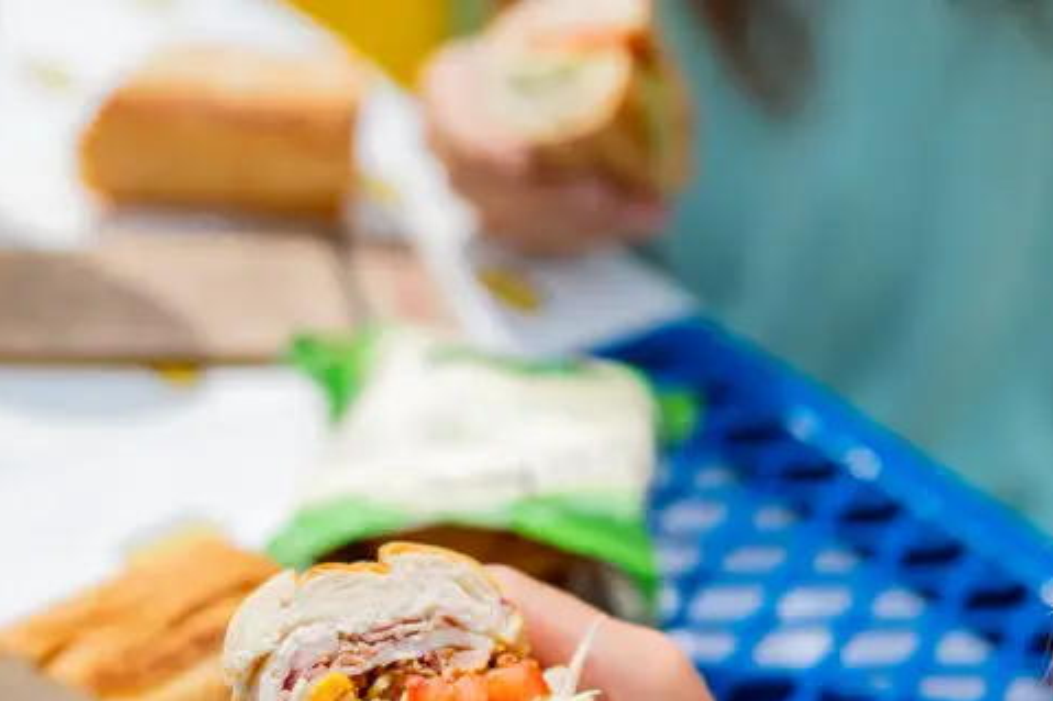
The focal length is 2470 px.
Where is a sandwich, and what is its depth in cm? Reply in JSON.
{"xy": [229, 132], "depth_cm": 125.7}
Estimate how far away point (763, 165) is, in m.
1.311
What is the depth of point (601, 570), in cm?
97.9
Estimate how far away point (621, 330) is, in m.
1.230
